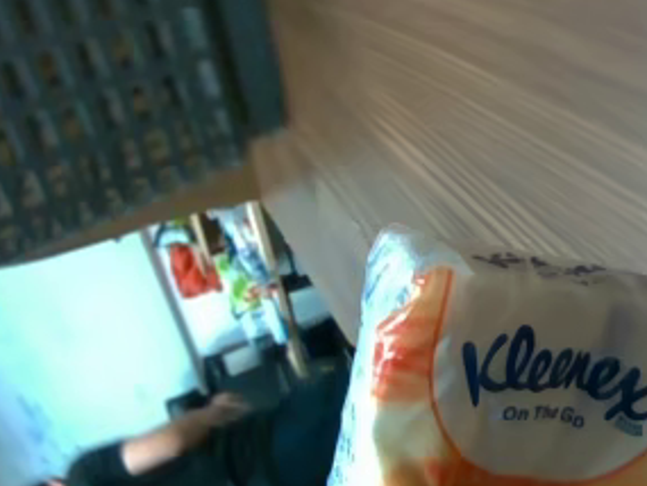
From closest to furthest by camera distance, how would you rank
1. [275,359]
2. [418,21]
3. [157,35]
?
1. [418,21]
2. [157,35]
3. [275,359]

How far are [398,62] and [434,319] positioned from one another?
0.750 feet

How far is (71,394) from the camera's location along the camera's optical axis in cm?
279.0

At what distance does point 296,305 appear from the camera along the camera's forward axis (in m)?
2.346

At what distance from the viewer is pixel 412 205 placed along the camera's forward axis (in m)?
0.335

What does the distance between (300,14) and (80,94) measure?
0.560ft

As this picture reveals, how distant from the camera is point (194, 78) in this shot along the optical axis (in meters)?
0.533

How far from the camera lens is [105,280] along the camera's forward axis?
8.812ft

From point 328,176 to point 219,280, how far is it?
1991 mm

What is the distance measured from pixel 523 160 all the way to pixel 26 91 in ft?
1.226

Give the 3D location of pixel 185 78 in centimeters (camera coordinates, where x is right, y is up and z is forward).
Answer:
(-9.3, 11.3, 52.9)

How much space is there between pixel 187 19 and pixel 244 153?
0.354 ft

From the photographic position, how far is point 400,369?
0.081 meters

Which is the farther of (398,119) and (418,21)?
(398,119)

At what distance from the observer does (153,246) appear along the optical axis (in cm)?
260.6

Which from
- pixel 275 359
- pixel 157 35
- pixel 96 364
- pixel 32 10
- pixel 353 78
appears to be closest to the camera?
pixel 353 78

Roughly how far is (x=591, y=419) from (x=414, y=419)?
2.0cm

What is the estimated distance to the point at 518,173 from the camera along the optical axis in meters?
0.221

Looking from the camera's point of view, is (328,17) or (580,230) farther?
(328,17)

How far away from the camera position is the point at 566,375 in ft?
0.260

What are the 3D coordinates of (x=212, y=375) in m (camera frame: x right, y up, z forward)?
(-0.392, -0.484, 2.718)

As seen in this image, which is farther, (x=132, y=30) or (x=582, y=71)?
(x=132, y=30)

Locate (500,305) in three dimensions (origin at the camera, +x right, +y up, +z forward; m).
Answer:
(0.019, -0.007, 0.079)
